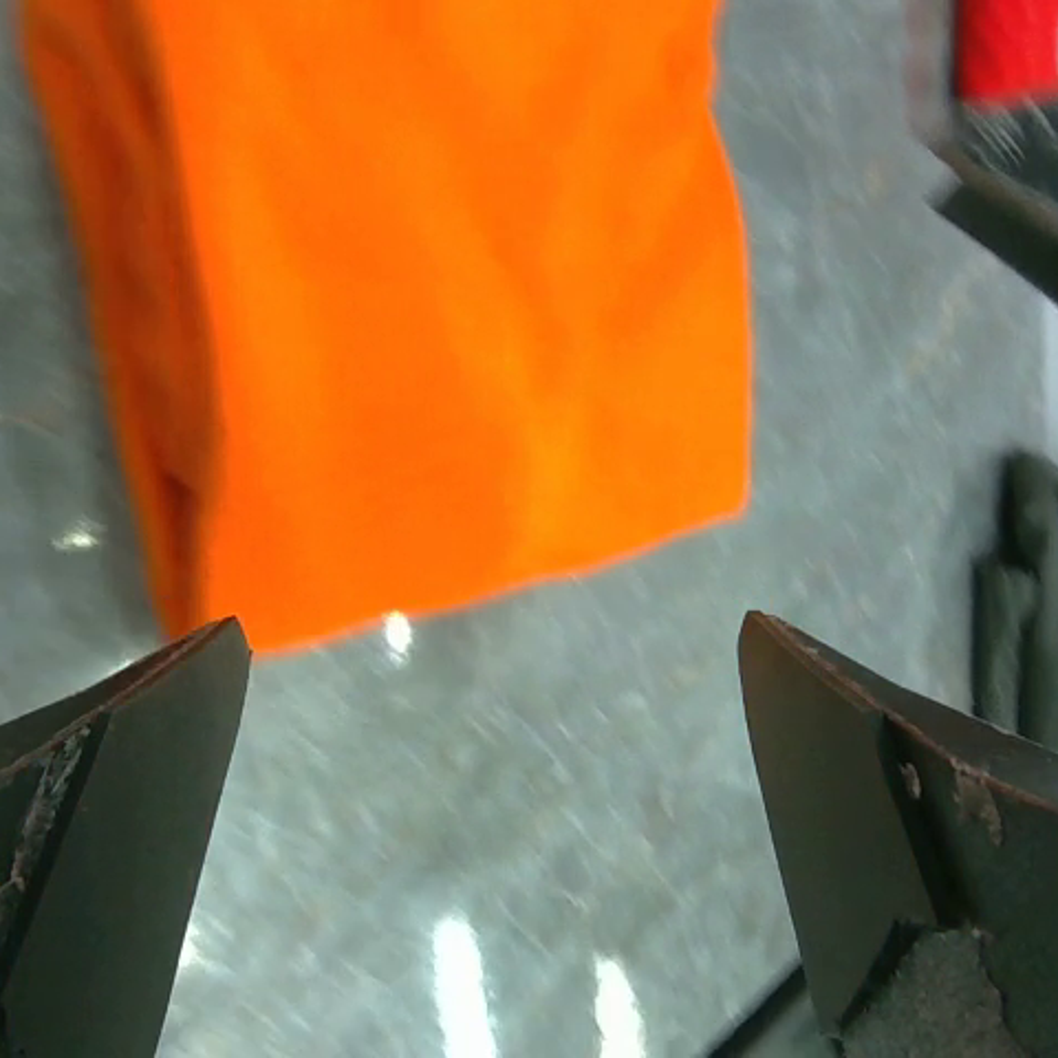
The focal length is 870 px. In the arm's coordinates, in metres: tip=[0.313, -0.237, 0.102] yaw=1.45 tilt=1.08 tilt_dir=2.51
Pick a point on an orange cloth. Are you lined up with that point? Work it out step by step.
Orange cloth: at (415, 254)
Spot straight below the gripper: (309, 617)
Offset right in the picture ≈ 0.025 m
Offset up in the picture ≈ 0.086 m
Picture right, in the arm's axes = (cos(yaw), sin(yaw)) = (cos(1.45), sin(1.45)) = (0.121, 0.993)
Picture up, in the arm's axes = (-sin(yaw), cos(yaw)) = (-0.993, 0.121)
Move = offset right × picture right + offset up × picture up = 0.025 × (0.121, 0.993) + 0.086 × (-0.993, 0.121) = (-0.082, 0.035) m
New position = tip + move = (0.313, -0.237) + (-0.082, 0.035) = (0.231, -0.202) m
Distance to move = √((-0.082)² + 0.035²) = 0.089 m
Lined up (within 0.02 m)? 0.089 ≥ 0.02, so no
